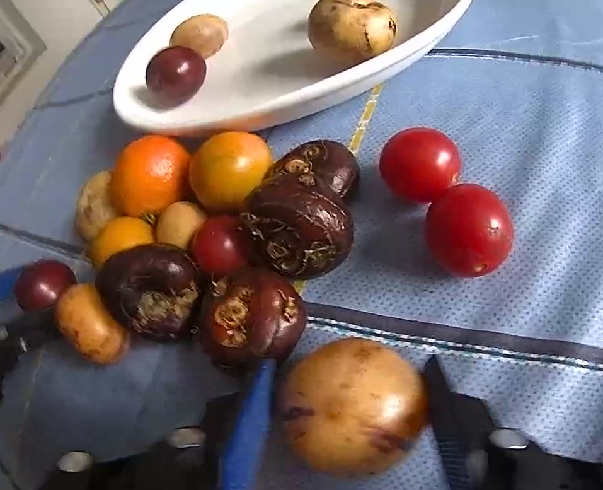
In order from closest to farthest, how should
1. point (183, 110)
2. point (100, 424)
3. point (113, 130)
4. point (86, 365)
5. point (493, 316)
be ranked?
point (493, 316)
point (100, 424)
point (86, 365)
point (183, 110)
point (113, 130)

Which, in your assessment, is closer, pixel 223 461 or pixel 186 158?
pixel 223 461

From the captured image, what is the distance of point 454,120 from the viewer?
6.66 inches

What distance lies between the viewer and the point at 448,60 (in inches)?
7.55

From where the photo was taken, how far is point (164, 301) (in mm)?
150

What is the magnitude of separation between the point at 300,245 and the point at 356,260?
2.9cm

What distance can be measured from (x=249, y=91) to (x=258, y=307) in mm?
146

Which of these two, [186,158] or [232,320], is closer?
[232,320]

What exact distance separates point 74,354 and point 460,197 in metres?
0.21

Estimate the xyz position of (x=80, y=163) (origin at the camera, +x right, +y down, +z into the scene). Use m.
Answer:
(-0.190, -0.071, 0.289)

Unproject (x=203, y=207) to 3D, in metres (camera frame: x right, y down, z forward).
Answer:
(-0.045, -0.017, 0.175)

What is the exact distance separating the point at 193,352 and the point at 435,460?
0.11 m

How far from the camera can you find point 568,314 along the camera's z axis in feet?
0.36

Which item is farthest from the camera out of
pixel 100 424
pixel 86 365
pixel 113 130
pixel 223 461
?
pixel 113 130

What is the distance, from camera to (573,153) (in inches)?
5.41

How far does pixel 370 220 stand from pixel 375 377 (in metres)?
0.08

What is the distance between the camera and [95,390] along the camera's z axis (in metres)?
0.17

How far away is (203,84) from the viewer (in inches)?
9.81

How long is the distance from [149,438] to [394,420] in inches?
4.55

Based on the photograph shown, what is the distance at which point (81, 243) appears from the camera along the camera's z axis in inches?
9.11

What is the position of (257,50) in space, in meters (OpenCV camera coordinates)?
(-0.034, -0.137, 0.249)

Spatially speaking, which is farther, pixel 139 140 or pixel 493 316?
pixel 139 140

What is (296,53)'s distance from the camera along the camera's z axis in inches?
8.98
